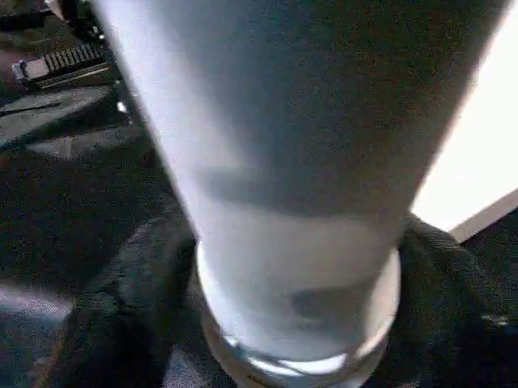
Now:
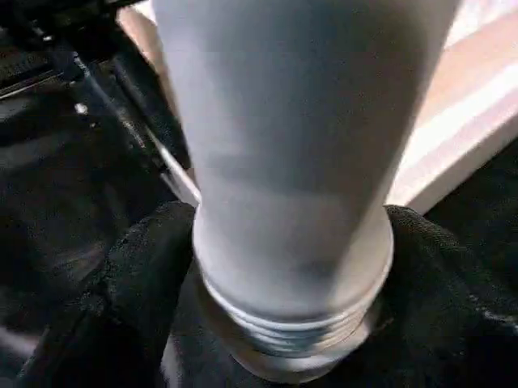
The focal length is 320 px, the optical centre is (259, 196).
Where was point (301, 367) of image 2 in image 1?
out of view
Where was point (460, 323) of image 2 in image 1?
on the gripper
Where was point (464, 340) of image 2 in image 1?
on the gripper
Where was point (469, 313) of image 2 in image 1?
on the gripper
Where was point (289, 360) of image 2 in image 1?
out of view
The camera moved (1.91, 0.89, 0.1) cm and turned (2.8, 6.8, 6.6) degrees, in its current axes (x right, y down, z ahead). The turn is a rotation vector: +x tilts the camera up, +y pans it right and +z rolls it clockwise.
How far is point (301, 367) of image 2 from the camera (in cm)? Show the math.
In image 1: out of view, so can't triangulate
Depth by eye ≈ 8.5 cm
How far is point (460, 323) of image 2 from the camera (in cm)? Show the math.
In image 1: it moves with the camera, so can't triangulate
Depth by eye ≈ 6.5 cm
